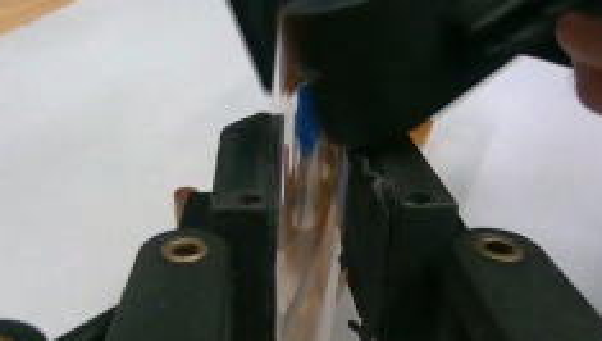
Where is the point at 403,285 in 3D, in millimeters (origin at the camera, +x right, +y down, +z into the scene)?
(12, 14, 70)

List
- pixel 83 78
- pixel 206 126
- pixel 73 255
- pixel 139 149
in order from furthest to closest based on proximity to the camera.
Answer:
1. pixel 83 78
2. pixel 206 126
3. pixel 139 149
4. pixel 73 255

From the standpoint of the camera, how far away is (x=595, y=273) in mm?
307

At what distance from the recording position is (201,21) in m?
0.479

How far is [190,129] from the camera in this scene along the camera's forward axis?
361 mm

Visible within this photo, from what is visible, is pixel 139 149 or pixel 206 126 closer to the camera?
pixel 139 149

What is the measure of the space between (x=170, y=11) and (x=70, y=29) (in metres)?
0.090

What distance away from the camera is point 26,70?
394mm

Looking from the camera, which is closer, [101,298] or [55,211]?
[101,298]

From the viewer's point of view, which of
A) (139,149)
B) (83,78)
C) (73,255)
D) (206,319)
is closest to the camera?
(206,319)

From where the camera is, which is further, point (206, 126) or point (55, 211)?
point (206, 126)

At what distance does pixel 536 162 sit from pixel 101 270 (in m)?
0.279

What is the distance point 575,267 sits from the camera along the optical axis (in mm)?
308

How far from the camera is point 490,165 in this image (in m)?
0.369

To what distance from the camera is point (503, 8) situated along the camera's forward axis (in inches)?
2.91

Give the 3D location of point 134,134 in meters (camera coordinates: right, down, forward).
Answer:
(-0.108, -0.023, 0.352)

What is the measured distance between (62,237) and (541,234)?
26.1 cm

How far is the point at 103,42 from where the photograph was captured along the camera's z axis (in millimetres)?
436

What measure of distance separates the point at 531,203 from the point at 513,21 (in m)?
0.292

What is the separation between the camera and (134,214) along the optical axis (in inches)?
11.77

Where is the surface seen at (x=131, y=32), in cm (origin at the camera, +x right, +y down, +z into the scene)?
(-14.3, -11.6, 45.3)

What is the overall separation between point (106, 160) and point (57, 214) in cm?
5.0
